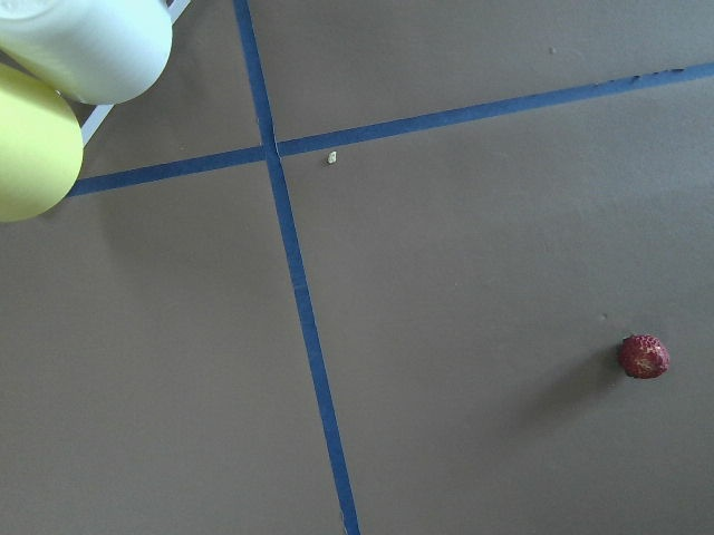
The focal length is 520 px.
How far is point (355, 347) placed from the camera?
1.159ft

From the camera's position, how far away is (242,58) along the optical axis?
0.342 meters

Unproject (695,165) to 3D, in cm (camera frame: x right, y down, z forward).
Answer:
(24.4, -7.6, 37.3)

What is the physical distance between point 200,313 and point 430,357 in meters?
0.158

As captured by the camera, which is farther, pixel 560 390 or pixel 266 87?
pixel 560 390

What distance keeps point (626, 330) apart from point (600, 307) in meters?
0.026

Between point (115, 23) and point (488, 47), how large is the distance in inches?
9.65

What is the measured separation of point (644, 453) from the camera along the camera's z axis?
37.3 cm

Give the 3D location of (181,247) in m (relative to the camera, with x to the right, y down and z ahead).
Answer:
(-0.116, -0.015, 0.341)

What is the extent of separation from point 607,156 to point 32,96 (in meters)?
0.349

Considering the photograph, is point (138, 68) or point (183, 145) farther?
point (183, 145)

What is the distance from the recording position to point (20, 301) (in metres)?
0.333

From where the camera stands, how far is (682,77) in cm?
37.0

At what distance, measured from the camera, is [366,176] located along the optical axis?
13.84 inches

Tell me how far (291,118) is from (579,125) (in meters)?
0.201

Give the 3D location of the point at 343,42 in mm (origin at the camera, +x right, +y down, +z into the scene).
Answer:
(-10, -153, 348)

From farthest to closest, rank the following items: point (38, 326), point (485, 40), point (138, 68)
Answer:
point (485, 40) > point (38, 326) > point (138, 68)

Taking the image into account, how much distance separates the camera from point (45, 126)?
0.235 m

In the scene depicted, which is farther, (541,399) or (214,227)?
(541,399)

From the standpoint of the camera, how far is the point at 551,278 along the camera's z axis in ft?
1.197

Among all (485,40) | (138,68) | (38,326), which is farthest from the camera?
(485,40)

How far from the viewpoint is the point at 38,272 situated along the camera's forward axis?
333 millimetres

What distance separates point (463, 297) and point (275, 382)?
141 mm
